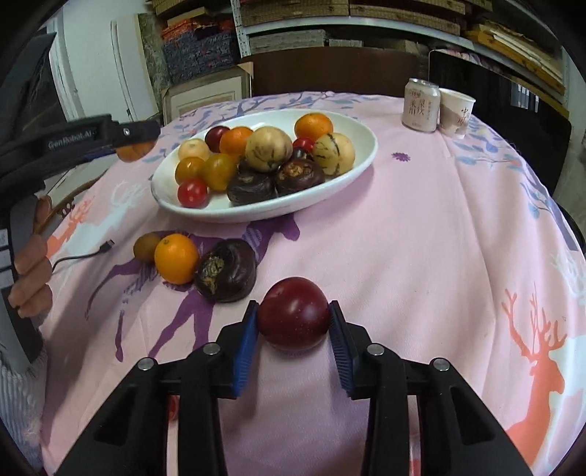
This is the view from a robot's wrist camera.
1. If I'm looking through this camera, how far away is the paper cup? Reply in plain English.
253 mm from the camera.
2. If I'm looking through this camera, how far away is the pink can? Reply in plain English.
268 mm from the camera.
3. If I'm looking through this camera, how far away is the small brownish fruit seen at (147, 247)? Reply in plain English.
165 mm from the camera.
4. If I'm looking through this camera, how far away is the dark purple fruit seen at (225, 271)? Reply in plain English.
139 mm from the camera.
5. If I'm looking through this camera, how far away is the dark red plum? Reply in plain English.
103 mm from the camera.
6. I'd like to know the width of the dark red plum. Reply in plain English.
37 mm or so.
